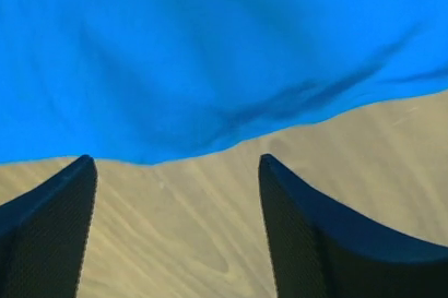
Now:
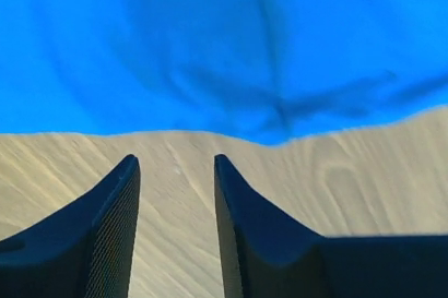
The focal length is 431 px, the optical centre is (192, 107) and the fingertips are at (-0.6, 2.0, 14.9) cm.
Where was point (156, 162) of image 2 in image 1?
[144, 180]
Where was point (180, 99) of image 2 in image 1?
[150, 122]
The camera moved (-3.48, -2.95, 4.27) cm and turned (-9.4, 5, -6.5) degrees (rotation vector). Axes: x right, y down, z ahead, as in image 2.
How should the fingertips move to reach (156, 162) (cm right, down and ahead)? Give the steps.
In image 1: (144, 180)
Lens distortion: small
With the camera's turn undone = (144, 180) rotated by (9.4, -5, 6.5) degrees = (102, 101)
Parallax in y = 101 - 162 = -61 px
Pixels from centre = 101 - 107 = -6 px
Depth = (focal length · move down - pixels from centre · move ahead) / parallax = (431 · (-2.95) - (-6) · 4.27) / (-61) = (-1271.45 - (-25.62)) / (-61) = -1245.83 / (-61) = 20.4 cm
Right of the camera = (x - centre x) · depth / focal length = (156 - 192) · 20.4 / 431 = -1.7 cm
Down from the camera = (y - centre y) · depth / focal length = (162 - 107) · 20.4 / 431 = 2.6 cm
From the fingertips = (right, down, depth) - fingertips = (-1.7, 2.6, 20.4) - (-0.6, 2.0, 14.9) = (-1.1, 0.6, 5.5) cm
Between the fingers? no
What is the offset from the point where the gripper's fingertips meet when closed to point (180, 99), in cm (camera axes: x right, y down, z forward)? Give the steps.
In image 1: (150, 122)
Lens distortion: small
With the camera's turn undone = (150, 122) rotated by (9.4, -5, 6.5) degrees = (114, 44)
Parallax in x = 114 - 180 = -66 px
Pixels from centre = 114 - 192 = -78 px
Depth = (focal length · move right - pixels from centre · move ahead) / parallax = (431 · (-3.48) - (-78) · 4.27) / (-66) = (-1499.88 - (-333.06)) / (-66) = -1166.82 / (-66) = 17.7 cm
Right of the camera = (x - centre x) · depth / focal length = (180 - 192) · 17.7 / 431 = -0.5 cm
Down from the camera = (y - centre y) · depth / focal length = (99 - 107) · 17.7 / 431 = -0.3 cm
From the fingertips = (right, down, depth) - fingertips = (-0.5, -0.3, 17.7) - (-0.6, 2.0, 14.9) = (0.1, -2.3, 2.8) cm
Between the fingers? no
